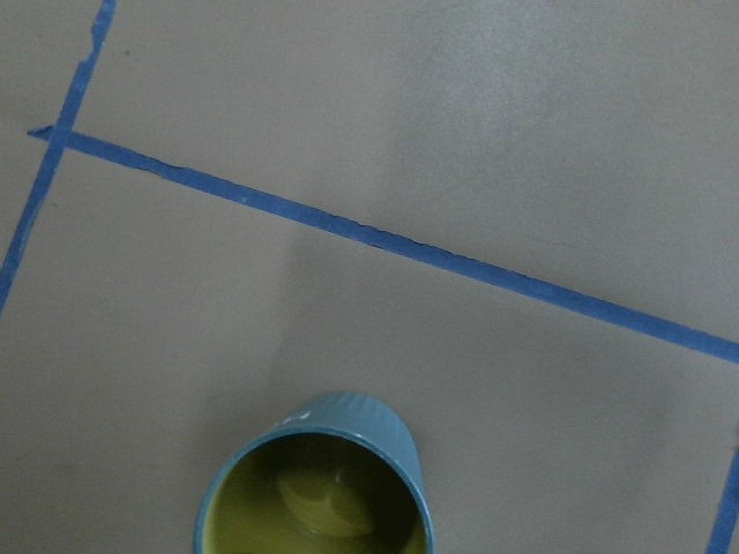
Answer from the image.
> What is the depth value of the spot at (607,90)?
28.3 centimeters.
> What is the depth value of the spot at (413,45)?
29.1 centimeters.
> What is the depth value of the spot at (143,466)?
28.4 centimeters.
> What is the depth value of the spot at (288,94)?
29.3 centimeters.
